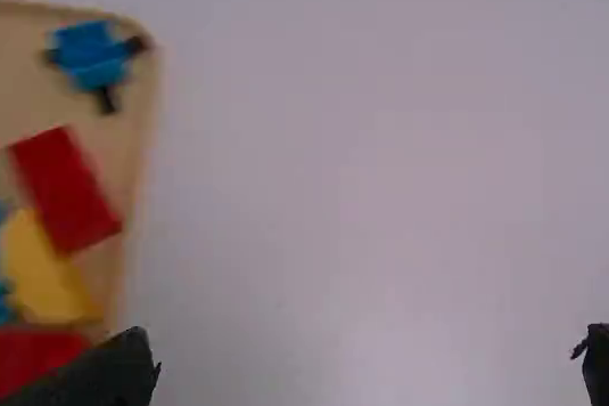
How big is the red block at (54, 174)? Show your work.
Actual span ≈ 6.7 cm
Opposite edges: (34, 136), (93, 244)
Apparent span = √((93 − 34)² + (244 − 136)²) = 123 px
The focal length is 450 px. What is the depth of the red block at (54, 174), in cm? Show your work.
Depth = focal length × actual span ÷ apparent span = 450 × 6.7 ÷ 123 = 24.5 cm
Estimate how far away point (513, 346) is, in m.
0.295
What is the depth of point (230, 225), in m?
0.277
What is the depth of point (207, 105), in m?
0.299
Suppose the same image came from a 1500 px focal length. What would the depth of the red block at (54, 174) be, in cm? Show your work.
Depth = focal length × actual span ÷ apparent span = 1500 × 6.7 ÷ 123 = 81.7 cm
